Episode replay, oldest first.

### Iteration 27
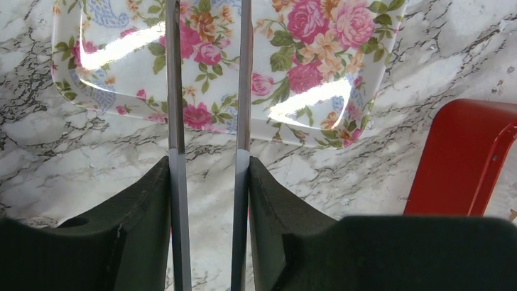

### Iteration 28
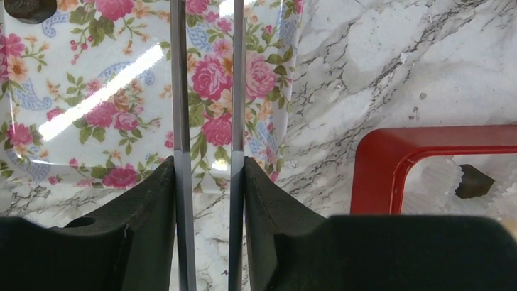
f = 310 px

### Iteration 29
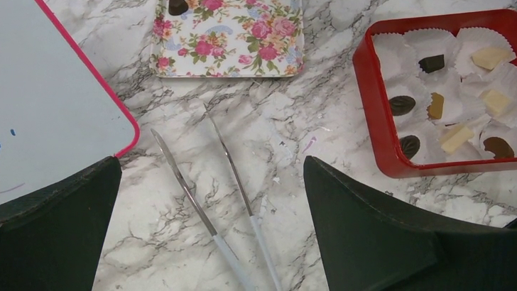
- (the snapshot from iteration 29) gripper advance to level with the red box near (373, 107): 0.170 m.
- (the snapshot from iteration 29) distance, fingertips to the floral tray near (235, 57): 0.307 m.
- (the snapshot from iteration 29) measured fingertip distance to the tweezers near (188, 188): 0.224 m.
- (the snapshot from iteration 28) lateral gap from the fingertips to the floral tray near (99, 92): 0.085 m left.
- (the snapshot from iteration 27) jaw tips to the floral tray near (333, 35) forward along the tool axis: 0.101 m.
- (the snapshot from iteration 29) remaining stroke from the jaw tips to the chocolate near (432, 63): 0.223 m.
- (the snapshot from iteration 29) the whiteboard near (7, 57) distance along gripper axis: 0.157 m.
